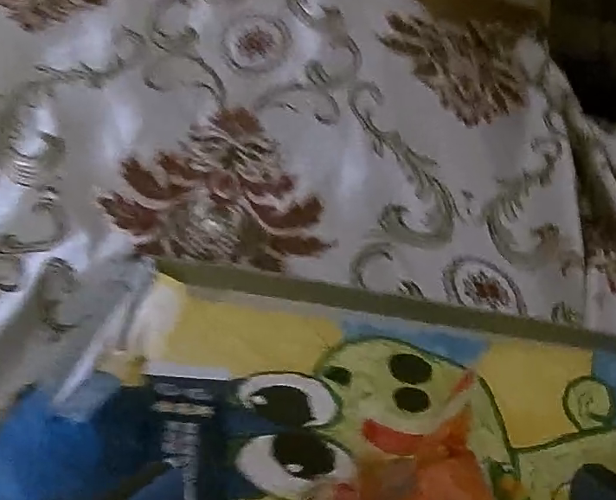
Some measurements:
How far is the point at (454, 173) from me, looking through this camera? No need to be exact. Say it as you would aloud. Fifty-three centimetres.
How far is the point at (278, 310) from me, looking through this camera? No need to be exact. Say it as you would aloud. Thirty-eight centimetres.
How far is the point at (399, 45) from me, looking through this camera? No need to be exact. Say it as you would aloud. Sixty centimetres.
